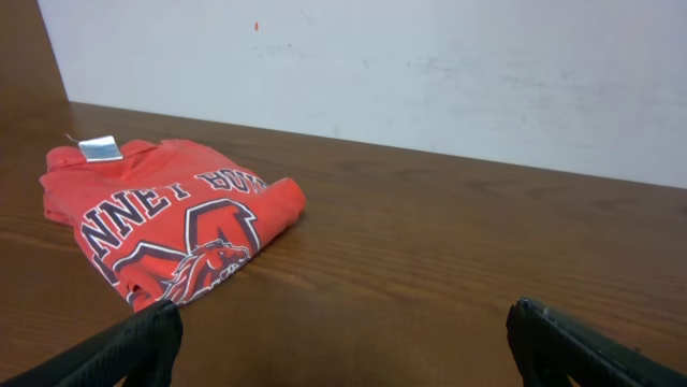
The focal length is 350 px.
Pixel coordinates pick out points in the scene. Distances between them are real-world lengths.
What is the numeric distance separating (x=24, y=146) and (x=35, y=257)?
26.5cm

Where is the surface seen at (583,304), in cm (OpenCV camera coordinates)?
(23.6, 11.0, 34.3)

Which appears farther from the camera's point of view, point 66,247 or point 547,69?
point 547,69

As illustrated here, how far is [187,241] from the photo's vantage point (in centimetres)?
30.2

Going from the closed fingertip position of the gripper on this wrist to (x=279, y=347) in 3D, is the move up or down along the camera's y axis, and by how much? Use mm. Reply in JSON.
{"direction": "down", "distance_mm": 85}

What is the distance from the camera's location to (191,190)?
0.334m

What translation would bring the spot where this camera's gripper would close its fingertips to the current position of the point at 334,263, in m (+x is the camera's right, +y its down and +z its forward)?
(-0.011, 0.037, 0.259)

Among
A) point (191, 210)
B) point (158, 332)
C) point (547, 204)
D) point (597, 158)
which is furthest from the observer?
point (597, 158)

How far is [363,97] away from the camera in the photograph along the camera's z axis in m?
0.587

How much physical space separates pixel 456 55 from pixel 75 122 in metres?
0.625

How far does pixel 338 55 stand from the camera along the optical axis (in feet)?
1.825

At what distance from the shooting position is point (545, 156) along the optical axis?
23.95 inches

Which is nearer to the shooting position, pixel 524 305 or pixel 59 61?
pixel 524 305

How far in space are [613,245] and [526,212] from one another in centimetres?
10.7

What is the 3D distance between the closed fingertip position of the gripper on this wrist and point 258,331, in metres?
0.210

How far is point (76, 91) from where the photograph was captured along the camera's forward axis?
0.631 meters

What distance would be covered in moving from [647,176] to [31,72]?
1064 mm

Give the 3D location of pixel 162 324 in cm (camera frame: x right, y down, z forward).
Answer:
(-4.6, 3.2, 8.6)

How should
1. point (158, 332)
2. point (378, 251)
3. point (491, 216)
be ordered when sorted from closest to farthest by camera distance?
point (158, 332) < point (378, 251) < point (491, 216)

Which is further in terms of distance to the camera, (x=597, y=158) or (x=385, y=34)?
(x=597, y=158)

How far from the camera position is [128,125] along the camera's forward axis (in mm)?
578

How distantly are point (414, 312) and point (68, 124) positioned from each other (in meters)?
0.606

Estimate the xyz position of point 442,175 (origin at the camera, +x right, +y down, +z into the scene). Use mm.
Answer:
(151, -29, 547)

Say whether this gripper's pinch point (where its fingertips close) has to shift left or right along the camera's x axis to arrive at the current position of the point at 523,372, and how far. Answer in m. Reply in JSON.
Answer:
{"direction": "right", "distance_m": 0.047}

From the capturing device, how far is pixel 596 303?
1.136 feet

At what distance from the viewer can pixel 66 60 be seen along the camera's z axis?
603 millimetres

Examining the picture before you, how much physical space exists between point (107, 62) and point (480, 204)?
25.86 inches
